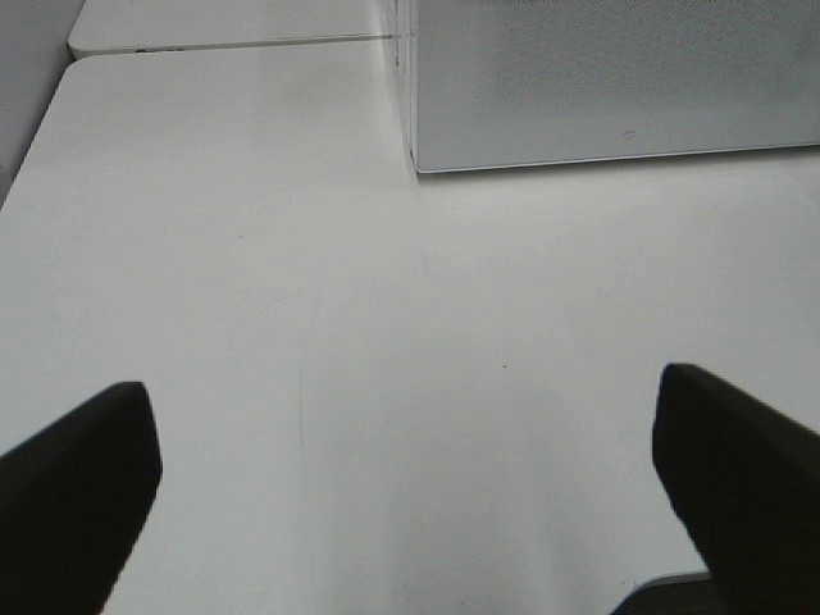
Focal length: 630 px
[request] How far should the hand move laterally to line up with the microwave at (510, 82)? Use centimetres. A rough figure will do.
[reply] I'd say 8cm to the right.
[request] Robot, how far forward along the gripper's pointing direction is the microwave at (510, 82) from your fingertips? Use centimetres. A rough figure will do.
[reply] 39cm in the pointing direction.
